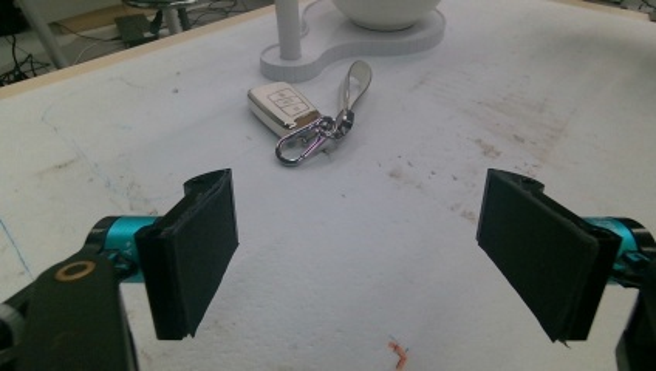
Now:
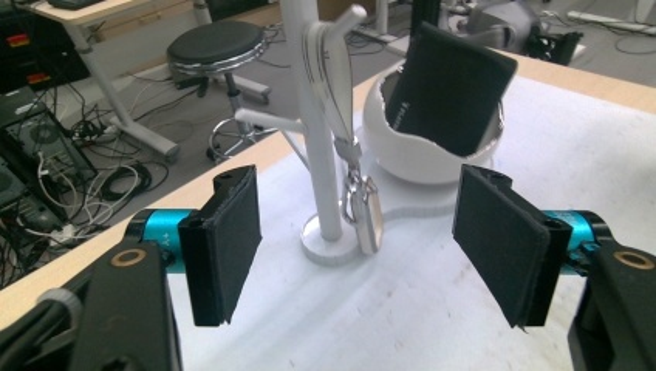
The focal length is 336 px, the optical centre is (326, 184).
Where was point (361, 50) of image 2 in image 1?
hidden
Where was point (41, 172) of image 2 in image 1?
out of view
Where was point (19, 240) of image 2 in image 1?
out of view
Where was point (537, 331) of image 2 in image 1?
[482, 116]
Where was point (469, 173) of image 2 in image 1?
on the gripper
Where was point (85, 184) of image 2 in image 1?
hidden
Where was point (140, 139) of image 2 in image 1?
hidden
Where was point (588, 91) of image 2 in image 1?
out of view
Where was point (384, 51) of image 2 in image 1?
hidden
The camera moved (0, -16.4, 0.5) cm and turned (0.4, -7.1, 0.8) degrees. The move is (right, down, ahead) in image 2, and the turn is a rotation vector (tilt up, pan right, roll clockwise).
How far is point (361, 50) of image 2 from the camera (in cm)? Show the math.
In image 1: hidden, so can't triangulate
Depth by eye ≈ 213.9 cm
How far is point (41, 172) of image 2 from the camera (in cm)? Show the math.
In image 1: out of view, so can't triangulate
Depth by eye ≈ 120.7 cm
